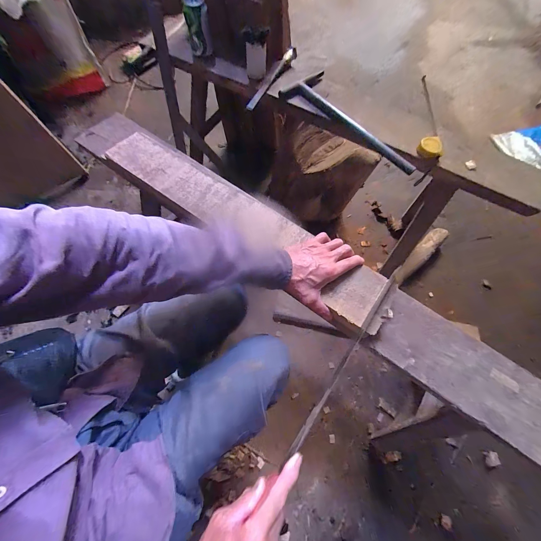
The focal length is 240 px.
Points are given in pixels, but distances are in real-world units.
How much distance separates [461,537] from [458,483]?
12.8 centimetres

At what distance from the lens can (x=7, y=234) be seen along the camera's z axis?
0.653ft

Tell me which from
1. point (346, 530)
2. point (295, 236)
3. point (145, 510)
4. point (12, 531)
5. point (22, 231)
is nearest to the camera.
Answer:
point (22, 231)

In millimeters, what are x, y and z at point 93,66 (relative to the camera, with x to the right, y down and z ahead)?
(-900, -1034, 1217)

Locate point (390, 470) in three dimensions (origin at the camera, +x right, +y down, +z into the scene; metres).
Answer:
(0.367, 0.614, 0.735)

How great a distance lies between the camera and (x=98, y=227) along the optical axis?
0.837 ft

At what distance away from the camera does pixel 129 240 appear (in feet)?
0.890

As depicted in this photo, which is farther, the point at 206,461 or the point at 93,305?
the point at 206,461

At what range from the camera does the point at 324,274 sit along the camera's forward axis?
0.397 meters

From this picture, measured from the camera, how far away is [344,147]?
84.5 centimetres

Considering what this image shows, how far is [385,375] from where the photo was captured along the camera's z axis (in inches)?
32.88

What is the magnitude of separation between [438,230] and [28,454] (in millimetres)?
1298

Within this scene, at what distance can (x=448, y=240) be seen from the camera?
1.138 m

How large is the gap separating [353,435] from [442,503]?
0.291 metres

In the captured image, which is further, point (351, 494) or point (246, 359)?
point (351, 494)

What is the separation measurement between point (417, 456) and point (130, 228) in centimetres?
99.3

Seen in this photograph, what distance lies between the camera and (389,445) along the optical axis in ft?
2.477

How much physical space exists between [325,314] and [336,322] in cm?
2.7

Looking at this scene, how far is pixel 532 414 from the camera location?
0.394m

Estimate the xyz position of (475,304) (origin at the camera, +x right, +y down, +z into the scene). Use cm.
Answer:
(89.0, 14.8, 104.0)

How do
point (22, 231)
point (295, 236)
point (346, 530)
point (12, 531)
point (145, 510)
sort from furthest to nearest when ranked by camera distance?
1. point (346, 530)
2. point (295, 236)
3. point (145, 510)
4. point (12, 531)
5. point (22, 231)

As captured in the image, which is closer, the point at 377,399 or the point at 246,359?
the point at 246,359

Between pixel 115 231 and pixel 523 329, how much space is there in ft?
4.546
